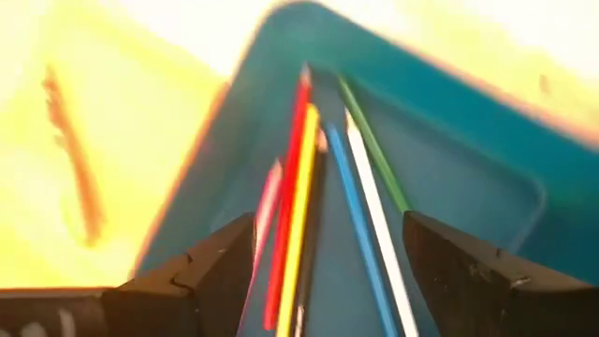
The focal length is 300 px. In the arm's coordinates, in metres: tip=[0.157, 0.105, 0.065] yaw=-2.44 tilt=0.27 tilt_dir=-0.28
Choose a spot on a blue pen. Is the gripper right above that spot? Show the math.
Blue pen: at (338, 149)
Going straight down, the gripper lands at: (337, 181)
Offset right in the image ~ 0.000 m
Offset up in the image ~ 0.020 m
Image right, in the arm's axes = (cos(yaw), sin(yaw)) = (cos(-2.44), sin(-2.44)) = (-0.764, -0.645)
Image up, in the arm's axes = (-sin(yaw), cos(yaw)) = (0.645, -0.764)
Move = offset right * image right + offset up * image up = 0.000 * (-0.764, -0.645) + 0.020 * (0.645, -0.764) = (0.013, -0.015) m
New position = tip + move = (0.157, 0.105) + (0.013, -0.015) = (0.170, 0.090) m
Distance to move = sqrt(0.013**2 + (-0.015)**2) = 0.01985 m
Lined up (within 0.02 m)? 0.01985 < 0.02, so yes
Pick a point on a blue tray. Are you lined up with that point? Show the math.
Blue tray: at (496, 176)
Going straight down, the gripper lands at: (337, 181)
Offset right in the image ~ 0.092 m
Offset up in the image ~ 0.006 m
Image right, in the arm's axes = (cos(yaw), sin(yaw)) = (cos(-2.44), sin(-2.44)) = (-0.764, -0.645)
Image up, in the arm's axes = (-sin(yaw), cos(yaw)) = (0.645, -0.764)
Move = offset right * image right + offset up * image up = 0.092 * (-0.764, -0.645) + 0.006 * (0.645, -0.764) = (-0.066, -0.064) m
New position = tip + move = (0.157, 0.105) + (-0.066, -0.064) = (0.091, 0.041) m
Distance to move = sqrt((-0.066)**2 + (-0.064)**2) = 0.092 m
Lined up (within 0.02 m)? 0.092 >= 0.02, so no
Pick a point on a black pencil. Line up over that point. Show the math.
Black pencil: at (314, 207)
Going straight down, the gripper lands at: (337, 181)
Offset right in the image ~ -0.015 m
Offset up in the image ~ -0.018 m
Image right, in the arm's axes = (cos(yaw), sin(yaw)) = (cos(-2.44), sin(-2.44)) = (-0.764, -0.645)
Image up, in the arm's axes = (-sin(yaw), cos(yaw)) = (0.645, -0.764)
Move = offset right * image right + offset up * image up = -0.015 * (-0.764, -0.645) + (-0.018) * (0.645, -0.764) = (0.000, 0.023) m
New position = tip + move = (0.157, 0.105) + (0.000, 0.023) = (0.157, 0.128) m
Distance to move = sqrt(0.000**2 + 0.023**2) = 0.023 m
Already lined up (within 0.02 m)? 0.023 >= 0.02, so no
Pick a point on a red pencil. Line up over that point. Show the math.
Red pencil: at (287, 187)
Going straight down, the gripper lands at: (337, 181)
Offset right in the image ~ -0.032 m
Offset up in the image ~ -0.005 m
Image right, in the arm's axes = (cos(yaw), sin(yaw)) = (cos(-2.44), sin(-2.44)) = (-0.764, -0.645)
Image up, in the arm's axes = (-sin(yaw), cos(yaw)) = (0.645, -0.764)
Move = offset right * image right + offset up * image up = -0.032 * (-0.764, -0.645) + (-0.005) * (0.645, -0.764) = (0.021, 0.024) m
New position = tip + move = (0.157, 0.105) + (0.021, 0.024) = (0.178, 0.129) m
Distance to move = sqrt(0.021**2 + 0.024**2) = 0.032 m
Already lined up (within 0.02 m)? 0.032 >= 0.02, so no
